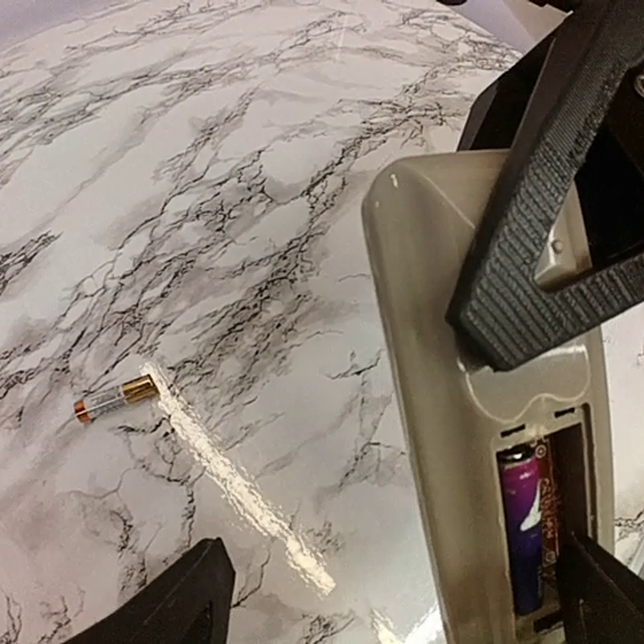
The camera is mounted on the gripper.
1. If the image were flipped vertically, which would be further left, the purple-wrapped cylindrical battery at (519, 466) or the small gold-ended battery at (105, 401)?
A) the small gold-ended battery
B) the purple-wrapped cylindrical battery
A
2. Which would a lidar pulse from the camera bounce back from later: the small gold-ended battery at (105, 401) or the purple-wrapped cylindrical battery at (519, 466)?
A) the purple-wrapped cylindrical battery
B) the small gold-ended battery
B
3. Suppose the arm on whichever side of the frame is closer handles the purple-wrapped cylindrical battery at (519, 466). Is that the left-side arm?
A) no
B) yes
A
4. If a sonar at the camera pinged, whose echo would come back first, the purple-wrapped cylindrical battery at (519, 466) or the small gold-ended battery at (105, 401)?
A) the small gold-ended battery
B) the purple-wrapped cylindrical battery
B
